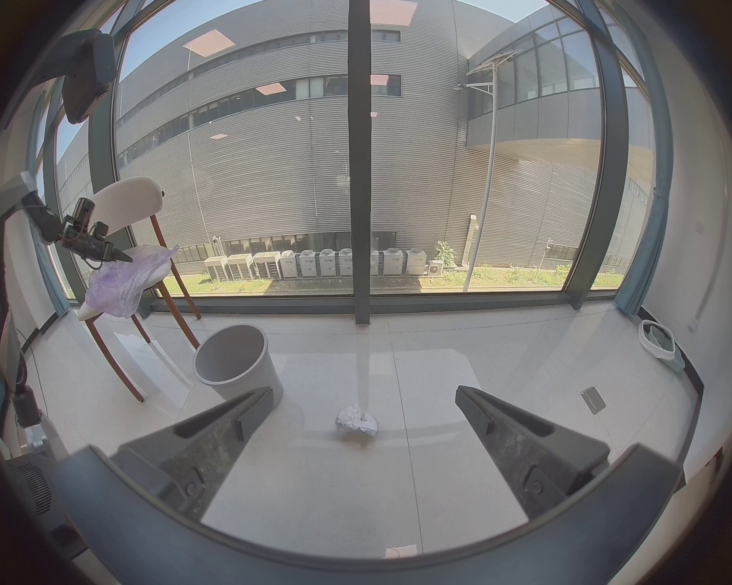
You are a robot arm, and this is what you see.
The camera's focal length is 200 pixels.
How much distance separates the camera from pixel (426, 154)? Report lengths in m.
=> 0.674
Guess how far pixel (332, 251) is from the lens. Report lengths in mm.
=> 894
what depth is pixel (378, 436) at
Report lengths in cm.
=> 48.9
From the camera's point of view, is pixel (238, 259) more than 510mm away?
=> Yes.
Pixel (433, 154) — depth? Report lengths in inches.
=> 26.5
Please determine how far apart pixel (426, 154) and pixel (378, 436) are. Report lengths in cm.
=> 100.5
